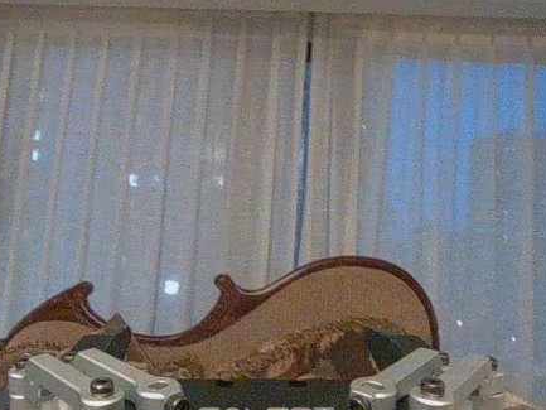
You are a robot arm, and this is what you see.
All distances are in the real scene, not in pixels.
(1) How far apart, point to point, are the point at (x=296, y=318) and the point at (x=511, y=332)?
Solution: Looks like 1.28 m.
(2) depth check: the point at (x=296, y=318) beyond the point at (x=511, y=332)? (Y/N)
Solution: N.
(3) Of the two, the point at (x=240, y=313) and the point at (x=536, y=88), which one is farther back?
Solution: That's the point at (x=536, y=88).
